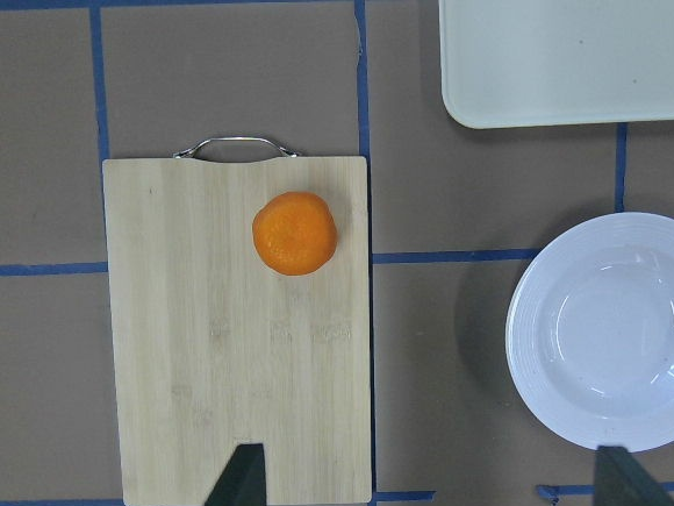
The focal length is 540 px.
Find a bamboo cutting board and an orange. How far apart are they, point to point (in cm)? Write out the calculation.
Bamboo cutting board: at (236, 351), depth: about 50.9 cm
Orange: at (295, 237), depth: about 43.3 cm
Gap across the image: about 12.2 cm
Depth gap = 50.9 - 43.3 = 7.6 cm
Total distance = sqrt(gap across the image^2 + depth gap^2) = sqrt(12.2^2 + 7.6^2) = 14.4 cm
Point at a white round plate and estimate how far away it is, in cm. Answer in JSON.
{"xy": [625, 337], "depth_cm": 52.0}
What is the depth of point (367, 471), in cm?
52.3
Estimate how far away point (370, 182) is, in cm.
50.5
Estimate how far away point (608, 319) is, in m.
0.517
